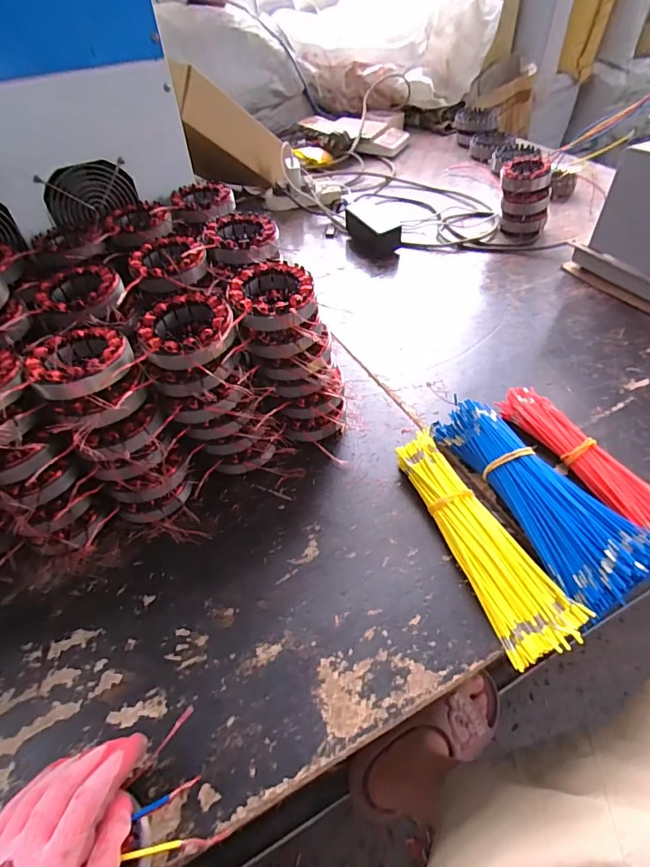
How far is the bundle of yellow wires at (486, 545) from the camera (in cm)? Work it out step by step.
Edges: (425, 429), (552, 652)
True size ≈ 25.4 cm
Apparent size = √((552 - 425)² + (652 - 429)²) = 257 px
Focal length ≈ 460 px
Distance from the camera = focal length × true size / apparent size = 460 × 25.4 / 257 = 45.5 cm
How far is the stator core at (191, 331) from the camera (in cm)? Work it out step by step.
Edges: (136, 331), (235, 331)
True size ≈ 9.4 cm
Apparent size = 235 - 136 = 99 px
Distance from the camera = focal length × true size / apparent size = 460 × 9.4 / 99 = 43.7 cm
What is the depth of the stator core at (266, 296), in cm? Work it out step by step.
Edges: (226, 296), (316, 296)
True size ≈ 8.9 cm
Apparent size = 316 - 226 = 90 px
Distance from the camera = focal length × true size / apparent size = 460 × 8.9 / 90 = 45.5 cm
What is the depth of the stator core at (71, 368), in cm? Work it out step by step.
Edges: (26, 379), (131, 346)
True size ≈ 9.8 cm
Apparent size = √((131 - 26)² + (379 - 346)²) = 110 px
Distance from the camera = focal length × true size / apparent size = 460 × 9.8 / 110 = 41.0 cm
